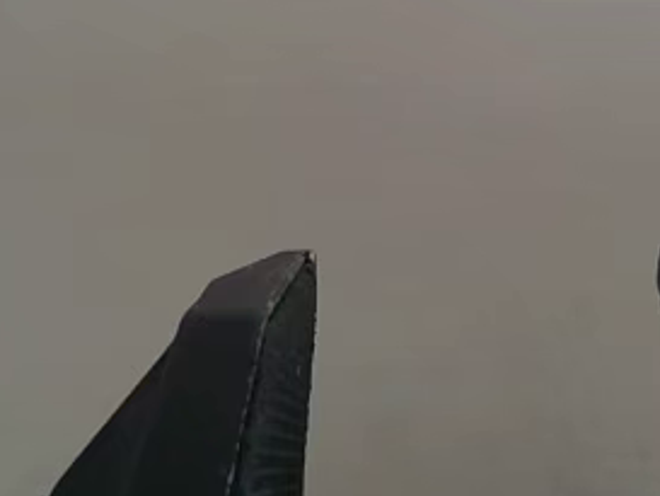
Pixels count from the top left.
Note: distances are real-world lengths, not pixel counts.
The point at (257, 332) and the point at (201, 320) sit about 5 mm from each other.
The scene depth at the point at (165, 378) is 73 mm.
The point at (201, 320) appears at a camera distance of 78 mm.
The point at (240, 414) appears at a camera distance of 69 mm.
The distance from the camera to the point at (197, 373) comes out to 73 mm.
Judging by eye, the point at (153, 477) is 66 mm from the camera.
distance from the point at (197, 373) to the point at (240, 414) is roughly 6 mm
